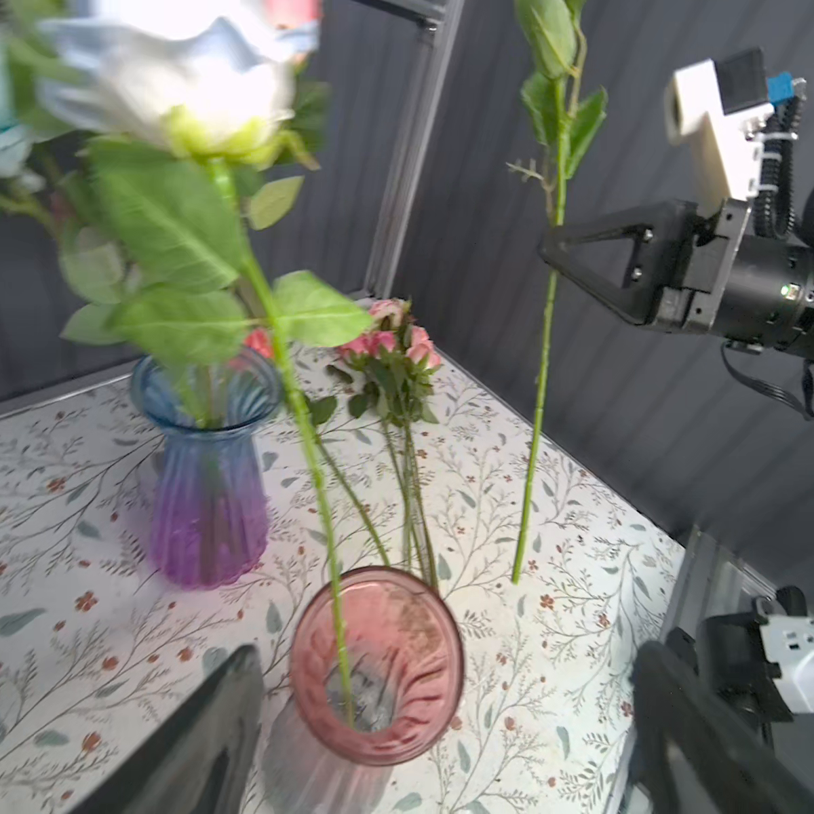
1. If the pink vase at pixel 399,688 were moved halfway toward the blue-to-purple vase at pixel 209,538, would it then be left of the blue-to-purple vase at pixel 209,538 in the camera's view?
no
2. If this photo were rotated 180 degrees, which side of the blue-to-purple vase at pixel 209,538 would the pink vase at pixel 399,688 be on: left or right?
left
